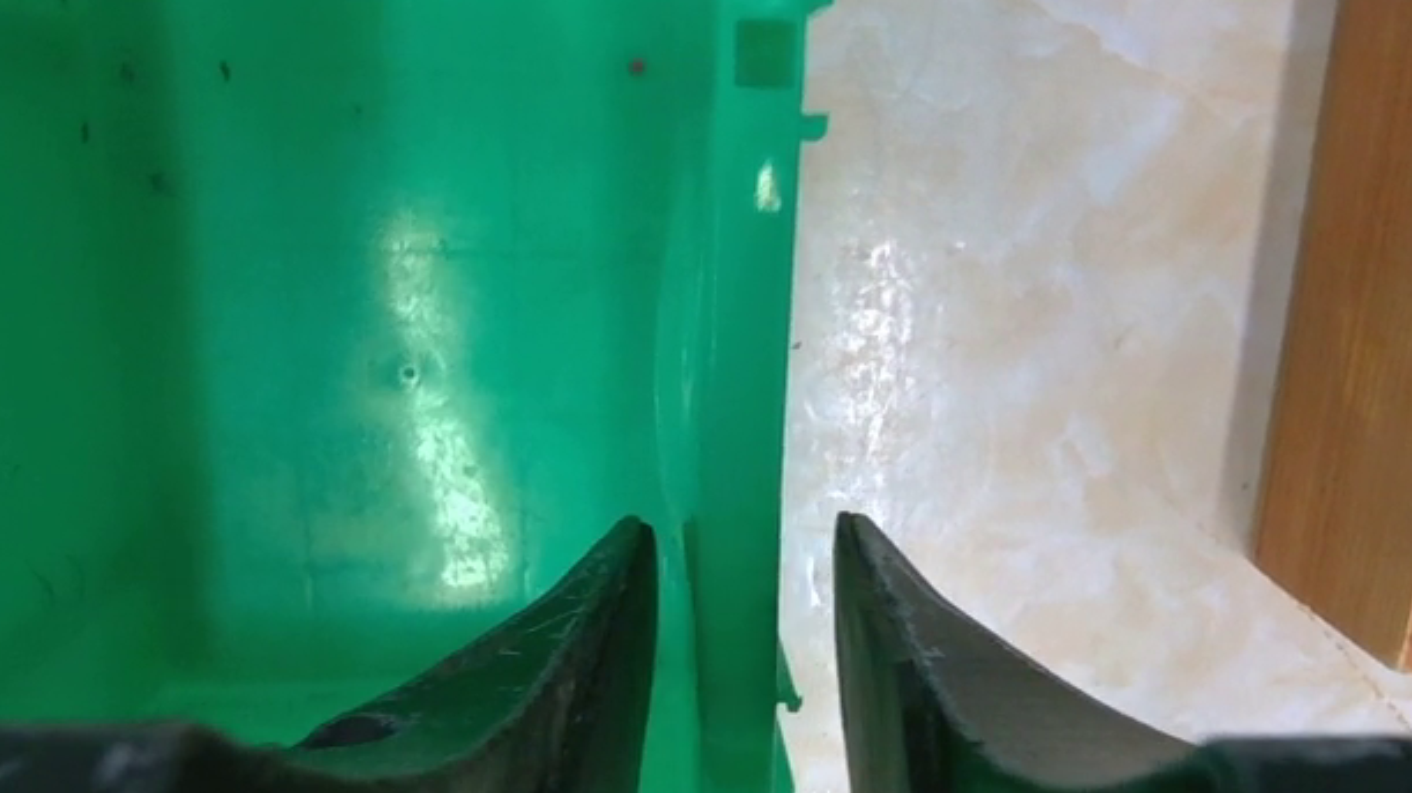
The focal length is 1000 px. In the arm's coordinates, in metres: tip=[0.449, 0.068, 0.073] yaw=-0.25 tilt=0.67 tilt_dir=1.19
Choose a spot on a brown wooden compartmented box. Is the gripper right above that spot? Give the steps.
Brown wooden compartmented box: pixel (1410, 301)
Where the gripper would land: (745, 535)
Error right in the picture ≈ 0.118 m
Error up in the picture ≈ 0.032 m
Picture right, in the arm's axes = (cos(yaw), sin(yaw)) = (cos(-0.25), sin(-0.25)) = (0.969, -0.247)
Picture up, in the arm's axes = (-sin(yaw), cos(yaw)) = (0.247, 0.969)
Move = error right * picture right + error up * picture up = 0.118 * (0.969, -0.247) + 0.032 * (0.247, 0.969) = (0.122, 0.002) m
Target = tip + move = (0.449, 0.068) + (0.122, 0.002) = (0.571, 0.070) m
Length of the move = sqrt(0.122^2 + 0.002^2) = 0.122 m
Lined up (within 0.02 m)? 0.122 >= 0.02, so no
